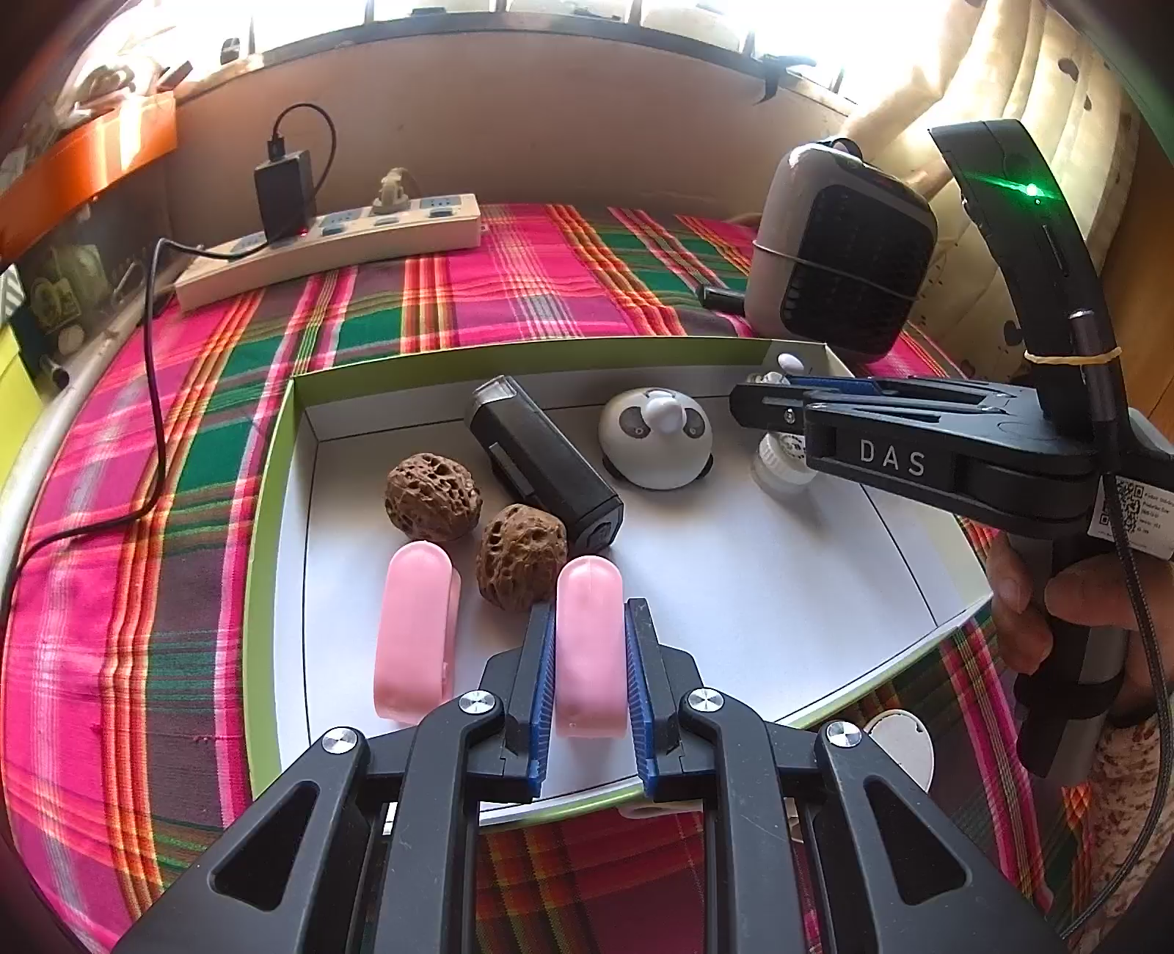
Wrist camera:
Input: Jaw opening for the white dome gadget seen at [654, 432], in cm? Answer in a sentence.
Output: Side to side, the width of the white dome gadget seen at [654, 432] is about 4.3 centimetres.
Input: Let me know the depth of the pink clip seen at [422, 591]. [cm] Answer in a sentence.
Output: The z-distance from the camera to the pink clip seen at [422, 591] is 10.7 centimetres.
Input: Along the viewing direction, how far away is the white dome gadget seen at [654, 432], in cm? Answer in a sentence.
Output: The distance between the lens and the white dome gadget seen at [654, 432] is 15.9 centimetres.
